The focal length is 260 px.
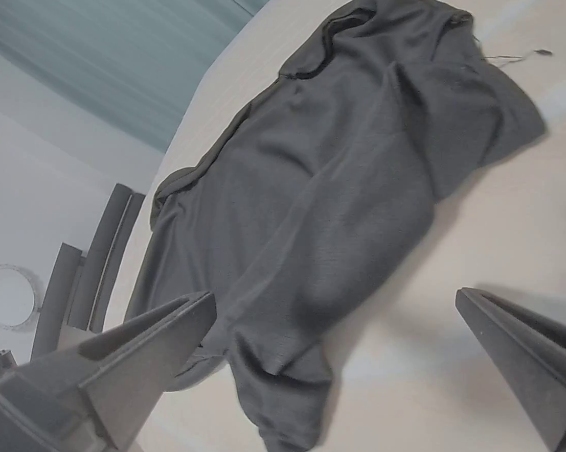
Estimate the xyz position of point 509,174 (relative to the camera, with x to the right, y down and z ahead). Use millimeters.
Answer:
(97, -17, 87)

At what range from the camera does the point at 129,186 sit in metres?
2.19

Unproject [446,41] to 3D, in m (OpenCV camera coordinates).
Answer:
(0.101, -0.113, 0.119)

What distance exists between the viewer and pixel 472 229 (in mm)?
97

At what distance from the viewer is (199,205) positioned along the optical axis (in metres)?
0.38

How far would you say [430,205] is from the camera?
109 millimetres

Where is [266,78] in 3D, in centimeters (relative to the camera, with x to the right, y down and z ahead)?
(-3.2, -22.5, 37.1)

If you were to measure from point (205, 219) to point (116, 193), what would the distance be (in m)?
2.24

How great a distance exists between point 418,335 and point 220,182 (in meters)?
0.29

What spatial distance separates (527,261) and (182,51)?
195.7 cm

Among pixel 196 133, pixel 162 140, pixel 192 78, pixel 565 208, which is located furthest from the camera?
pixel 162 140

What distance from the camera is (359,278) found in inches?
4.89

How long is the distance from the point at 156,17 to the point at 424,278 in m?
1.91

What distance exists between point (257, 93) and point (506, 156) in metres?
0.36

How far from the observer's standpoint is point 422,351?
0.10m

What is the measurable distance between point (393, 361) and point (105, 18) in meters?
2.14

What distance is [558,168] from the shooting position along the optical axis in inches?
2.74

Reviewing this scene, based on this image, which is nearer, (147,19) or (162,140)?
(147,19)

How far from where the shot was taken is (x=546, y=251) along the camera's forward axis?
7.1 centimetres

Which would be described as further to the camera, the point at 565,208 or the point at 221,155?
the point at 221,155

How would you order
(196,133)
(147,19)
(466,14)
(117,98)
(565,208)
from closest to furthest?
(565,208) → (466,14) → (196,133) → (147,19) → (117,98)

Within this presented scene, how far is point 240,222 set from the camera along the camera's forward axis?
259 millimetres

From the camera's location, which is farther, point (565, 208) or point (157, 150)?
point (157, 150)
